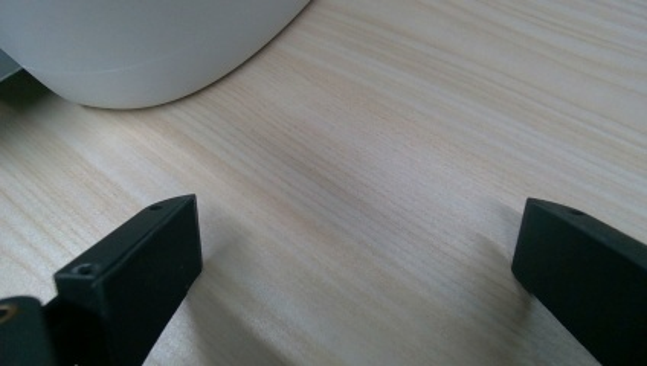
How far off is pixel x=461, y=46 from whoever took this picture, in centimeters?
13.9 cm

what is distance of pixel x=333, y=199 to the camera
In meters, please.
0.107 m

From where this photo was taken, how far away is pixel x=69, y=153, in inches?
4.5 in

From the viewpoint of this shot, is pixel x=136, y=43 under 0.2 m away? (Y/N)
Y

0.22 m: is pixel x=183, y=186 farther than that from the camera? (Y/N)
N

